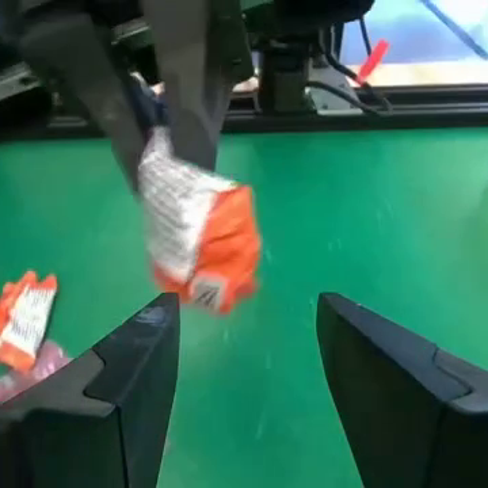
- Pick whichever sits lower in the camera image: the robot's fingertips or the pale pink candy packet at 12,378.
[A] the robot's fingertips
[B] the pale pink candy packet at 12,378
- [B]
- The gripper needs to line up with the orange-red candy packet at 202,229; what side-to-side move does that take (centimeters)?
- Left 1.5cm.
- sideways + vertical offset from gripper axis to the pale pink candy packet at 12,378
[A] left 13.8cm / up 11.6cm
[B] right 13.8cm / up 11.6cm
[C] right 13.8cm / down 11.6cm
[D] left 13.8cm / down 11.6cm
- [D]
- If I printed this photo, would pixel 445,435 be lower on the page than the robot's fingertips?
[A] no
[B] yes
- [B]
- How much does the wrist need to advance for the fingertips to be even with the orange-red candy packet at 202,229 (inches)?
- 0.4in.
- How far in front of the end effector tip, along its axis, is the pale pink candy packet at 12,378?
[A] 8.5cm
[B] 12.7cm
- [B]
